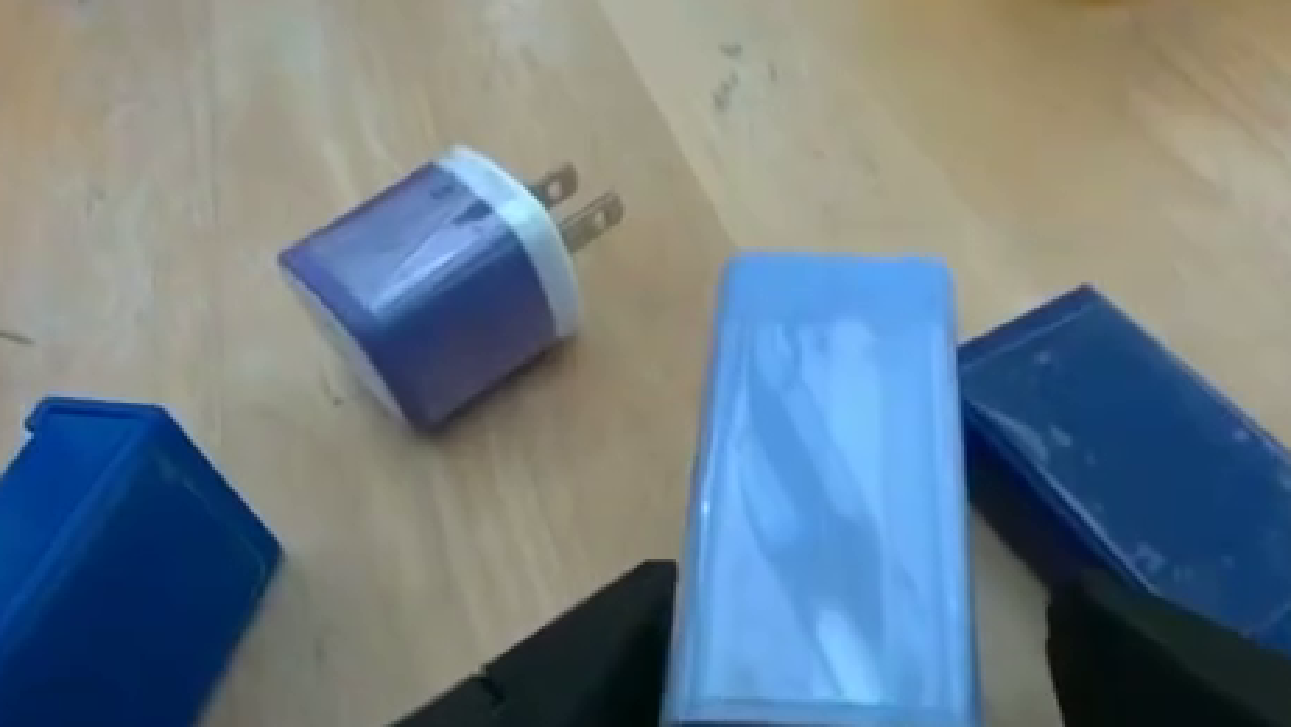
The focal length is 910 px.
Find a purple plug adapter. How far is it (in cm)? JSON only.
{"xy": [437, 281], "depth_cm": 12.9}
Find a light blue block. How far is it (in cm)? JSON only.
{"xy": [817, 549], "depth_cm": 8.0}
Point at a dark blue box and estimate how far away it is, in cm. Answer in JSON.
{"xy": [57, 591], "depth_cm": 9.4}
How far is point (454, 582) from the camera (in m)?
0.131
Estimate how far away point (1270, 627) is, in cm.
10.7
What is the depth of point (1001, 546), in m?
0.132
